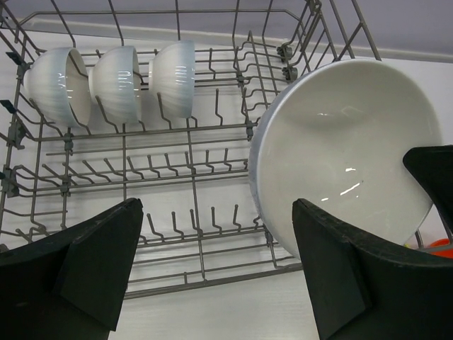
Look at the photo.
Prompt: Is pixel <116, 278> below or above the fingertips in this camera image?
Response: Below

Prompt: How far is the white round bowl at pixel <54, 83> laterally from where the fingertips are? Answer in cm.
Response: left by 22.5

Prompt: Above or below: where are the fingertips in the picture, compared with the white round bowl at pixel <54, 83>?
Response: Below

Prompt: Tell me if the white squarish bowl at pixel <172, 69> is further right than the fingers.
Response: Nope

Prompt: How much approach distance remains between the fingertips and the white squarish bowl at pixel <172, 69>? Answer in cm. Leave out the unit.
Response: 27.7

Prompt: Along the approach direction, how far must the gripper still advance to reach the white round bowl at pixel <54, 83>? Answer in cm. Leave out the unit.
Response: 24.2

